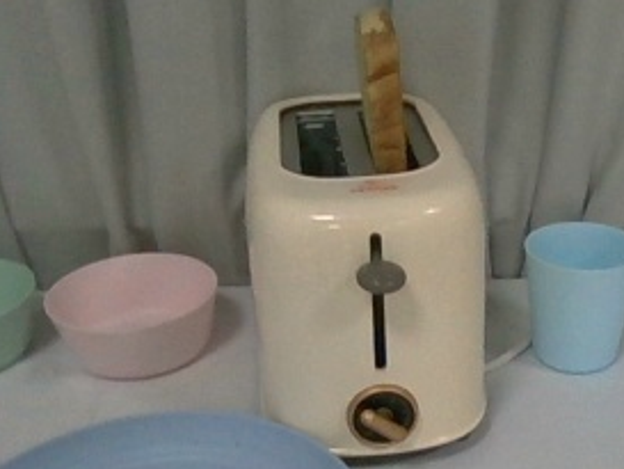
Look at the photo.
If I'm looking through this camera, how far away is pixel (622, 289) (cm)?
56.6
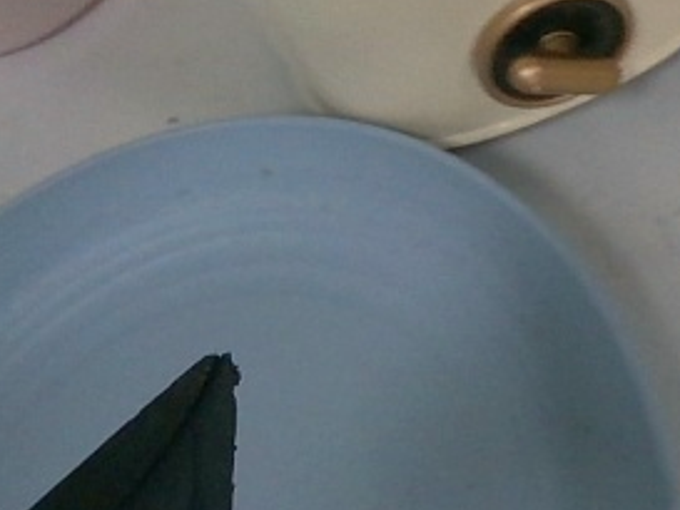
If I'm looking through this camera, how far away is pixel (643, 143) (cm)?
25.1
